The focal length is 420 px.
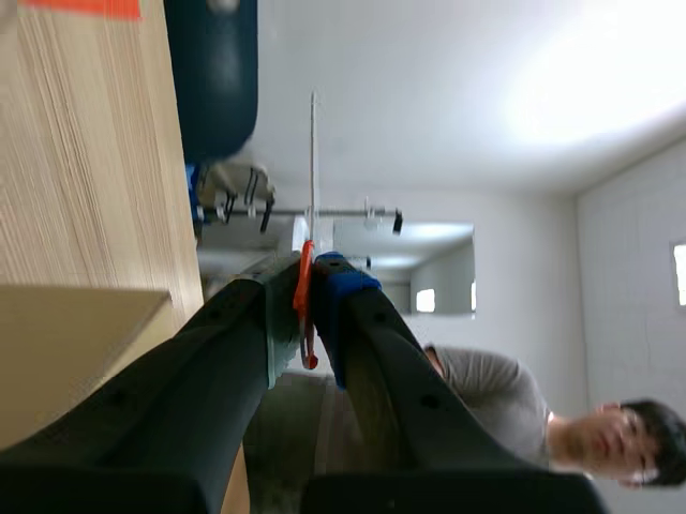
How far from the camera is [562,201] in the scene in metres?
2.549

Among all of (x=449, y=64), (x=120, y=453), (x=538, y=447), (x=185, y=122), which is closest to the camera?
(x=120, y=453)

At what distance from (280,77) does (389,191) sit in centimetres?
120.6

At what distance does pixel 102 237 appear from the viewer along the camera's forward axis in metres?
0.333

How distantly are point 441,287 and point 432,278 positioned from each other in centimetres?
11.7

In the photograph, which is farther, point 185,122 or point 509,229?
point 509,229

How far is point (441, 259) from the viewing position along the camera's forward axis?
281.7 cm

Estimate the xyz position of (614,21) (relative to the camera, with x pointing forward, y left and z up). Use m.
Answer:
(1.192, -0.765, 0.672)

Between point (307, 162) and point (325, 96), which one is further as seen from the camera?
point (307, 162)

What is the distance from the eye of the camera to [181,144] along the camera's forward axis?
487mm

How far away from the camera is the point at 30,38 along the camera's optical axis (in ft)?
0.829

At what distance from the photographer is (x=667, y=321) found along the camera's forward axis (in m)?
1.876

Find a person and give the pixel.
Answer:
(536, 411)

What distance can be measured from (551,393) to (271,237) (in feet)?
6.111

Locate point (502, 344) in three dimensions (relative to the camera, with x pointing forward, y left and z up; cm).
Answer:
(244.9, -89.5, -52.7)

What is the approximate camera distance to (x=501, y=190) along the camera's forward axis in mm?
2498

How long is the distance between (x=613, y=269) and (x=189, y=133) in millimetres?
2357

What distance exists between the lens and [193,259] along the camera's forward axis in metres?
0.529
